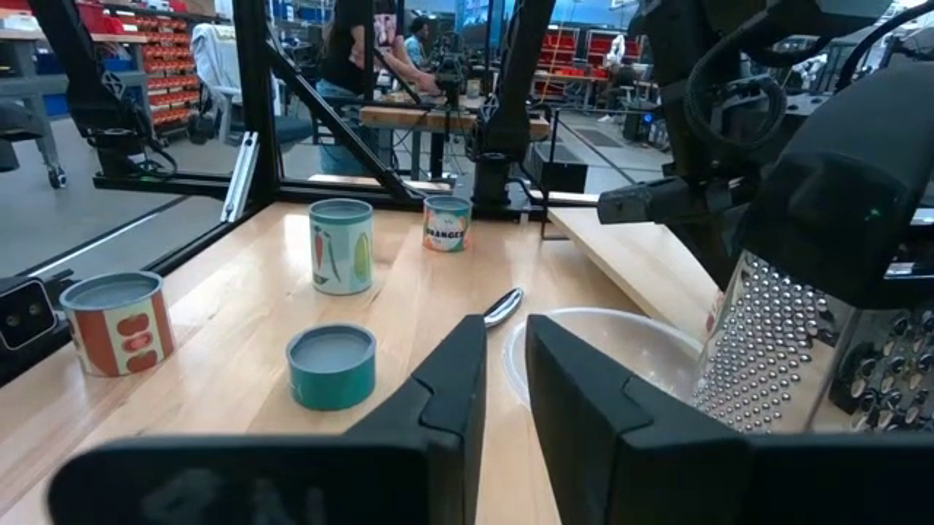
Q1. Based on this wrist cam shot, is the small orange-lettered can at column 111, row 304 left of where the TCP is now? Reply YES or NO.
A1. YES

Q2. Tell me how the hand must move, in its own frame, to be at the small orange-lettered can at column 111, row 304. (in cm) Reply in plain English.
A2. It's 27.9 centimeters left, 10.0 centimeters down and 22.5 centimeters forward.

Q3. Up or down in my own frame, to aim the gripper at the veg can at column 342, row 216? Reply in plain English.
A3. In the gripper's own frame, pointing straight at the veg can at column 342, row 216 requires the gripper to move down.

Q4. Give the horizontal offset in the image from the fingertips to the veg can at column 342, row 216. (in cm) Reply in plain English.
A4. Looks like 13.3 centimeters left.

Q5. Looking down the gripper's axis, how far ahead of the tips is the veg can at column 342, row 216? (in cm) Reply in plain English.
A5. 36.0 centimeters more.

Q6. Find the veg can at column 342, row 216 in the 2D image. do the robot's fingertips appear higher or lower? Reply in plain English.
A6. In the 2D image, the robot's fingertips appear lower than the veg can at column 342, row 216.

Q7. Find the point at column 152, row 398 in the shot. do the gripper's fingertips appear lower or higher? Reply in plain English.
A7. In the shot, the gripper's fingertips appear higher than the point at column 152, row 398.

